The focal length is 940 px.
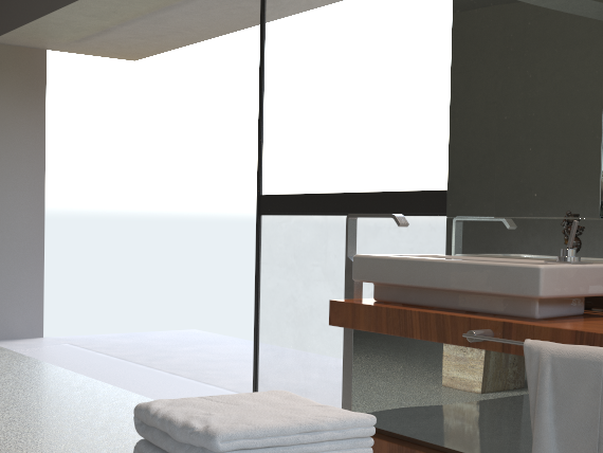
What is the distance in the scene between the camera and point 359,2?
6.39m

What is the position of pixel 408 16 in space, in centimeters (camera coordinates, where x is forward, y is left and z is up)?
(611, -69, 134)

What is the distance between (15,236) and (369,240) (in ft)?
9.74

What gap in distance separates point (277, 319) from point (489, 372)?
431 centimetres

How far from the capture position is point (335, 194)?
12.7 feet

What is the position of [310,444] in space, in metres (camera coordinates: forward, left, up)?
(1.48, -0.01, -0.35)

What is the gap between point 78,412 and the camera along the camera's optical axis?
4569 mm

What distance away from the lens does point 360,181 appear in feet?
20.6

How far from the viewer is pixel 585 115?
9.21 ft

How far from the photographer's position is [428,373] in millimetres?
2735

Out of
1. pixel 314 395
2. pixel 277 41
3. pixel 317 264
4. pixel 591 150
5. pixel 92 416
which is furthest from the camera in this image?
pixel 314 395

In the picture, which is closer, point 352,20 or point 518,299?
point 518,299

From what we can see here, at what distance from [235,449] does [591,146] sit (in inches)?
69.8

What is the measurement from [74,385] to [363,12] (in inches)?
123

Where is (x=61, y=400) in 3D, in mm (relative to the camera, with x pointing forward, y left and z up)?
(4854, 1261, -916)

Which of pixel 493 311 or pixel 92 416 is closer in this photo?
pixel 493 311

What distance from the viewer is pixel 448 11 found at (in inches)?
233

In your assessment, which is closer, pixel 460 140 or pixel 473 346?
pixel 473 346

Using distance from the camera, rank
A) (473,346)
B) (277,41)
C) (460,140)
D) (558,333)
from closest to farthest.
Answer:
(558,333)
(473,346)
(460,140)
(277,41)

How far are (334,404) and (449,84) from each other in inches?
163

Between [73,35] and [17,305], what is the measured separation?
7.10 feet

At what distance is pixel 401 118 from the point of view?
239 inches

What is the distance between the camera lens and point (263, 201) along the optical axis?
4.28 m
